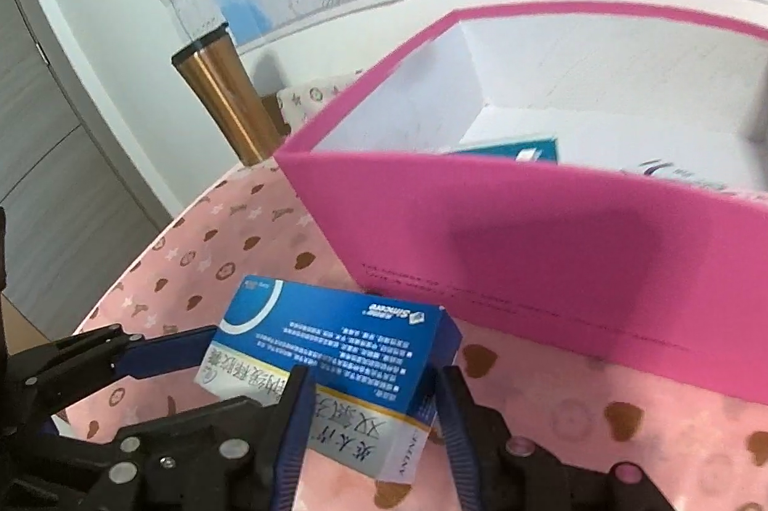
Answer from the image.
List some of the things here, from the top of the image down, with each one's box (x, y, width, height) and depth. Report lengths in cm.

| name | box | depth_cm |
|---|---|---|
| brown tumbler | [171, 23, 112, 143] | 38.4 |
| teal box | [454, 138, 104, 25] | 17.1 |

